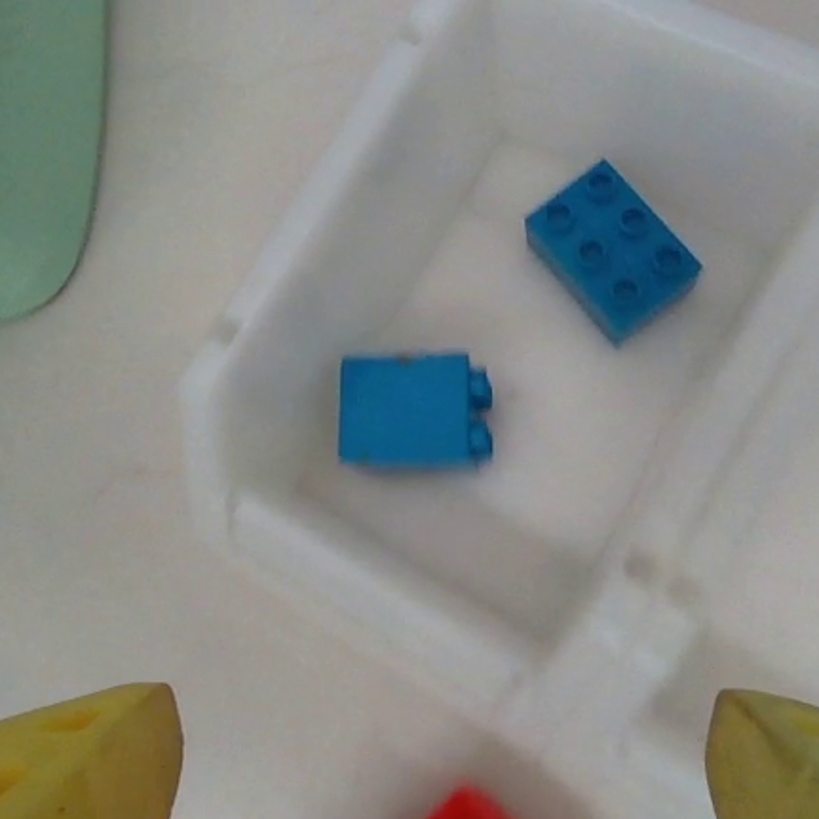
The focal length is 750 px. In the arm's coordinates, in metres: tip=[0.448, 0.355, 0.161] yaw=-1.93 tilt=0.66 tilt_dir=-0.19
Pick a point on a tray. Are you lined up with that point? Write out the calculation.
Tray: pixel (401, 612)
Going straight down, the gripper lands at: (497, 657)
Error right in the picture: about -0.025 m
Error up in the picture: about 0.011 m
Picture right, in the arm's axes = (cos(yaw), sin(yaw)) = (cos(-1.93), sin(-1.93)) = (-0.352, -0.936)
Picture up, in the arm's axes = (-sin(yaw), cos(yaw)) = (0.936, -0.352)
Move = error right * picture right + error up * picture up = -0.025 * (-0.352, -0.936) + 0.011 * (0.936, -0.352) = (0.019, 0.020) m
New position = tip + move = (0.448, 0.355) + (0.019, 0.020) = (0.467, 0.375) m
Distance to move = sqrt(0.019^2 + 0.020^2) = 0.028 m
Lined up (within 0.02 m)? 0.028 >= 0.02, so no
